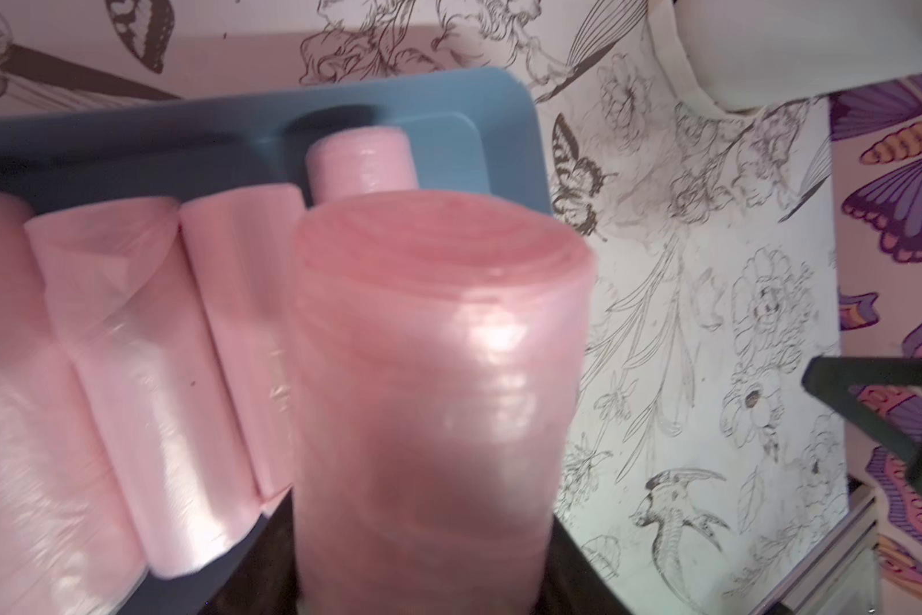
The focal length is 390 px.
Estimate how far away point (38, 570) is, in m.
0.118
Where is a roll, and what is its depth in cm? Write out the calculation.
Pixel: (121, 297)
Edges: (98, 203), (199, 568)
Span in the image = sqrt((199 - 98)^2 + (568 - 203)^2) = 379 px
Real span ≈ 12.3 cm
Distance = focal length * real span / span in the image = 390 * 12.3 / 379 = 12.7 cm
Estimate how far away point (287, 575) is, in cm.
6.5
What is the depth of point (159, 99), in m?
0.163
